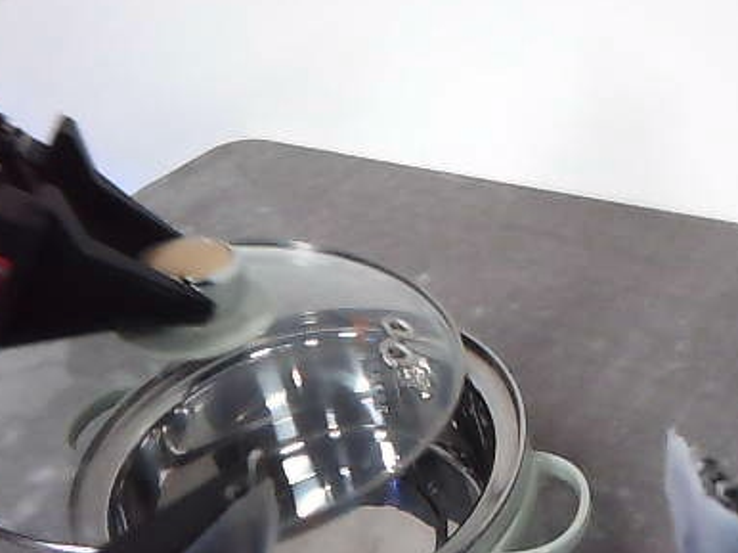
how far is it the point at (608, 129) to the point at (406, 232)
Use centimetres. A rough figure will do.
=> 23 centimeters.
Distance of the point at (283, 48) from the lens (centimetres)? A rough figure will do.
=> 103 centimeters.
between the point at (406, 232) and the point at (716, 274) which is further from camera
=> The point at (406, 232).
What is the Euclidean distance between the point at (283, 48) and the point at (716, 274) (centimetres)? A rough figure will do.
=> 57 centimeters.
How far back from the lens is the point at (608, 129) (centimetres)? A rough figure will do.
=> 83 centimeters.
